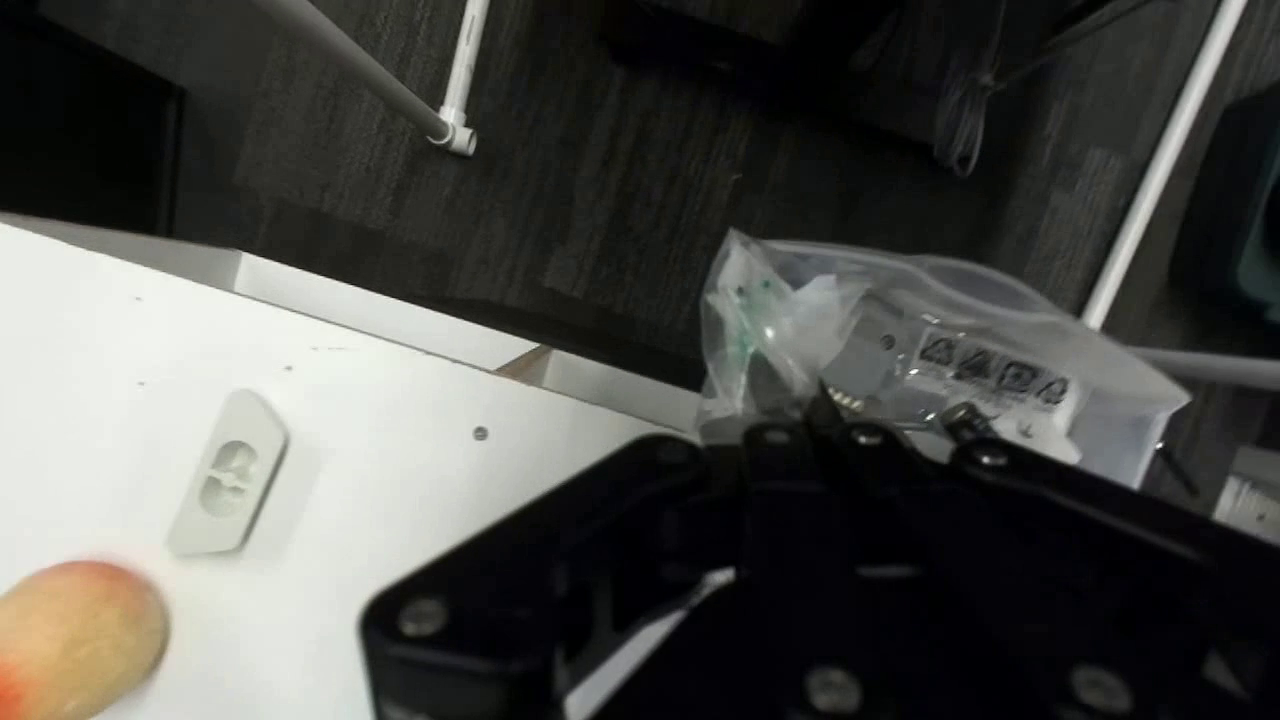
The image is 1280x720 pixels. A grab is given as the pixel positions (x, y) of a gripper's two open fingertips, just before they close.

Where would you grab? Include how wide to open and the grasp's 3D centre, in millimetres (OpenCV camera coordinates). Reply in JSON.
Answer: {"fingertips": [[188, 454], [291, 495]], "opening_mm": 57, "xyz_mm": [-213, 59, 389]}

